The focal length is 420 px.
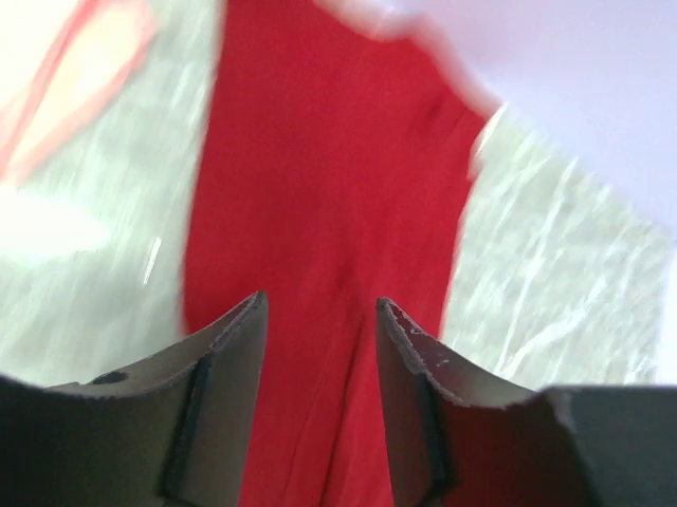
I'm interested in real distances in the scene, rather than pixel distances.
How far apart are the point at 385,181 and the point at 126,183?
0.207 meters

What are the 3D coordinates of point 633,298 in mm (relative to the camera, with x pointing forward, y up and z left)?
(634, -65, -459)

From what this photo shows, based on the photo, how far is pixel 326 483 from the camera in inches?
13.23

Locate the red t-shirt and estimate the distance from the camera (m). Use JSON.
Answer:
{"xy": [328, 169], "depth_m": 0.339}

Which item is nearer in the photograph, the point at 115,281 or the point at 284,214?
the point at 115,281

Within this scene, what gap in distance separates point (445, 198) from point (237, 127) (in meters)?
0.212

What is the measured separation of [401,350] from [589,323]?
58.0cm

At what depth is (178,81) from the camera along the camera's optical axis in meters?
0.283

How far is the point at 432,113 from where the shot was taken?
1.312ft

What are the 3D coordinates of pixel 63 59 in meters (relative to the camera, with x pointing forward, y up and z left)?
(0.237, 0.114, 0.158)

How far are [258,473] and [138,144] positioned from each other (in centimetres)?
24.7

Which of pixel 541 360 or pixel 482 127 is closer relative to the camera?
pixel 482 127

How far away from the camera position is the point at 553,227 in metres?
0.520

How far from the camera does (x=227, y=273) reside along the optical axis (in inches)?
11.58

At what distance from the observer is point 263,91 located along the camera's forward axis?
313 millimetres

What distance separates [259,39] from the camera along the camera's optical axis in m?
0.312

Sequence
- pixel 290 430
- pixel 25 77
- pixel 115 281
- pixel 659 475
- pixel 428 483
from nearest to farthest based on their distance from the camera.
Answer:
pixel 659 475, pixel 428 483, pixel 25 77, pixel 115 281, pixel 290 430

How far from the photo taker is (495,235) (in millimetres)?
461
